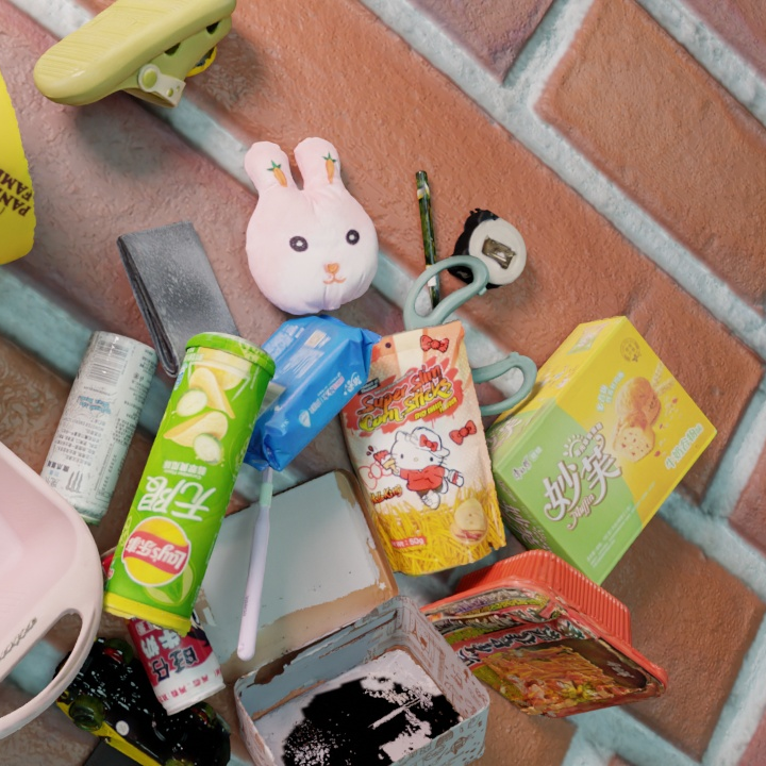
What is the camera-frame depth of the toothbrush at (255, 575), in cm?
78.5
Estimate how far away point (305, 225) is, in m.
0.82
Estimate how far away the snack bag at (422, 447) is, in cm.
85.6
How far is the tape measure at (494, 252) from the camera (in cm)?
92.0
